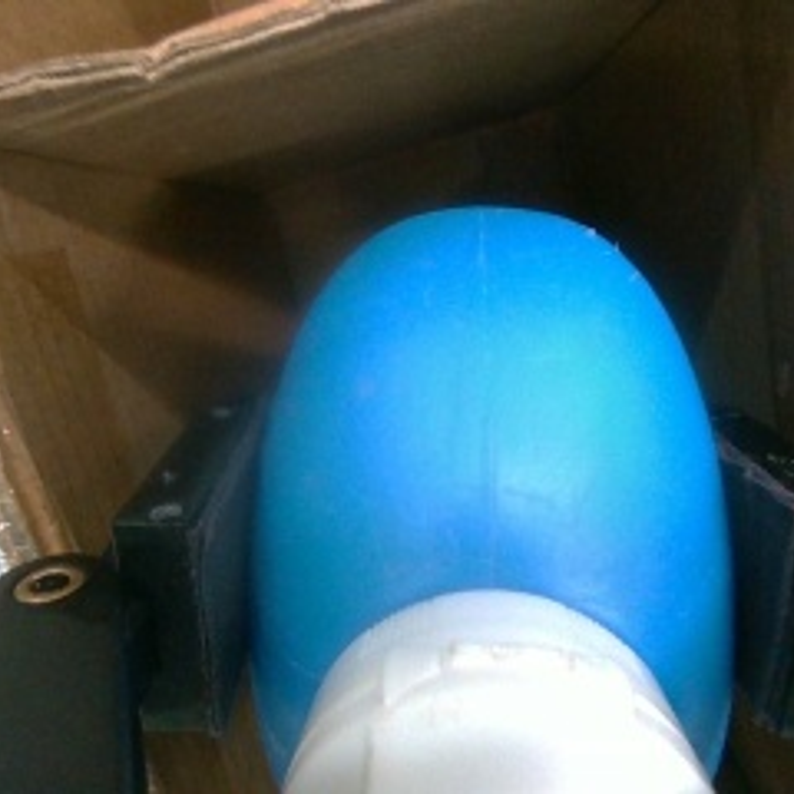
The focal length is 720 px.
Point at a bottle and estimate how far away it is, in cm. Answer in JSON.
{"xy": [491, 464], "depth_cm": 7.2}
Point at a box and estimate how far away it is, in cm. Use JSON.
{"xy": [709, 130], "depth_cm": 11.2}
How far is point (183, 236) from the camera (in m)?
0.143
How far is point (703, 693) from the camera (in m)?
0.074
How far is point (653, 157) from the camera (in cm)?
14.0
